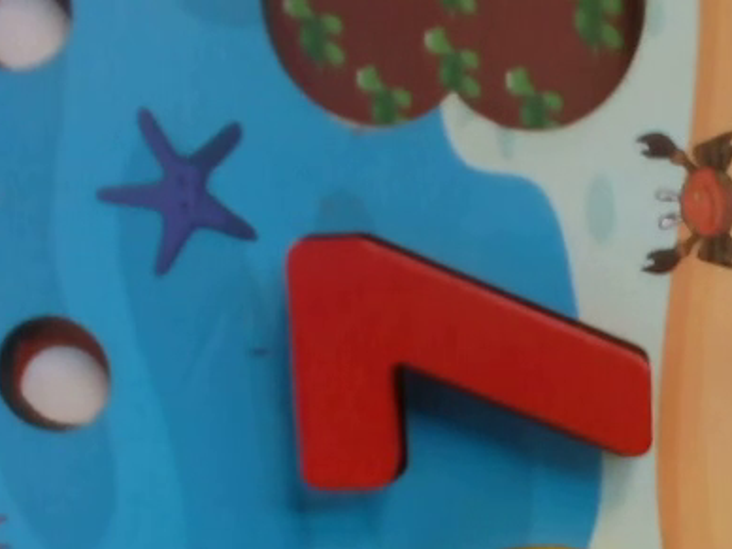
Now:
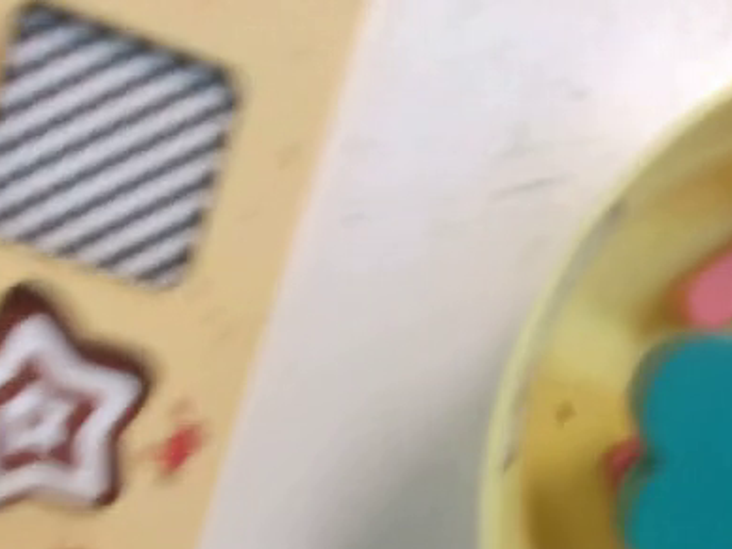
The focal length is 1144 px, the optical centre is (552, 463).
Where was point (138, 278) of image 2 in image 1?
out of view
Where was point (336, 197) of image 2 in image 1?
out of view
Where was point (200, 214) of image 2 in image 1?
out of view
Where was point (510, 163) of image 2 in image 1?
out of view
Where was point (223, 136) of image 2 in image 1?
out of view
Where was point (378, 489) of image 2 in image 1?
out of view
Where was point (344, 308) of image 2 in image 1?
out of view
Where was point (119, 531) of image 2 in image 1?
out of view
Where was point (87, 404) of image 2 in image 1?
out of view
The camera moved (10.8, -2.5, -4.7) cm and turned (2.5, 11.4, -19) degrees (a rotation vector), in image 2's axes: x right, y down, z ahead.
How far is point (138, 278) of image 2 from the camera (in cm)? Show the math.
Match in image 1: out of view, so can't triangulate
Depth ≈ 17.6 cm
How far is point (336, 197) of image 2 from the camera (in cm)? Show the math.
Match in image 1: out of view, so can't triangulate
Depth ≈ 18.2 cm
